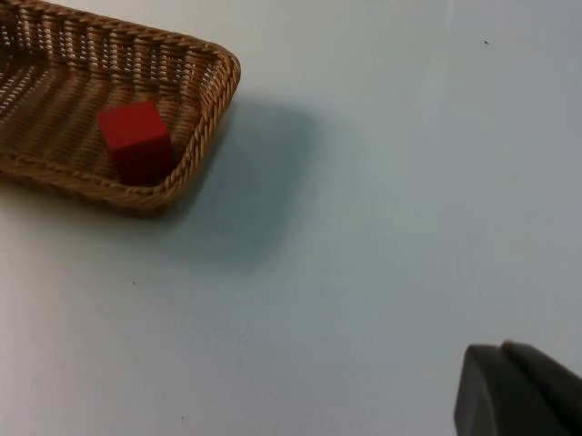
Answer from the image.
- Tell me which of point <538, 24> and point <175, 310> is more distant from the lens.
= point <538, 24>
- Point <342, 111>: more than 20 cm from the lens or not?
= Yes
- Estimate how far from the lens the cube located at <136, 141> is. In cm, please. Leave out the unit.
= 47.5
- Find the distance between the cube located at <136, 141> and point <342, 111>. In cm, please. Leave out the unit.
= 21.9
